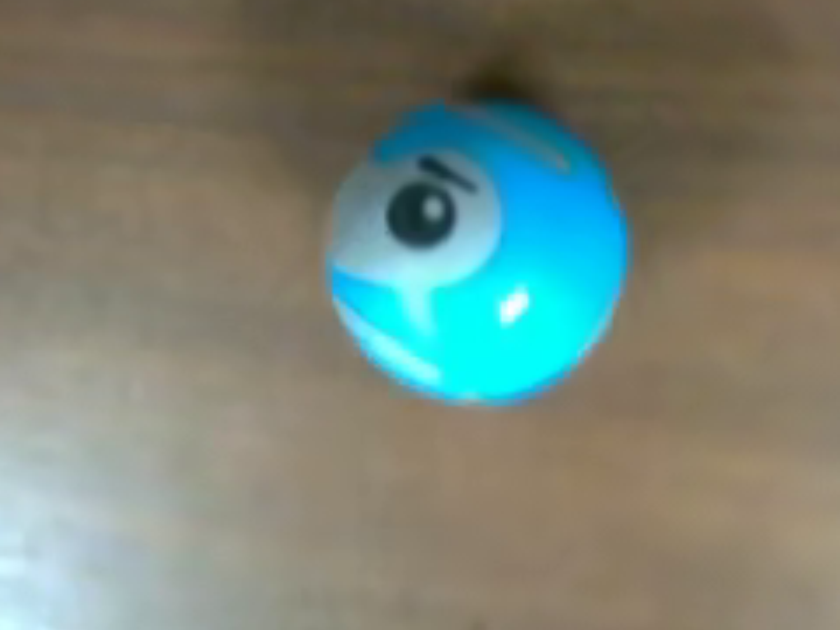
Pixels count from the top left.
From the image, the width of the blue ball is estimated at 5.7cm.
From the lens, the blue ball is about 20.4cm away.
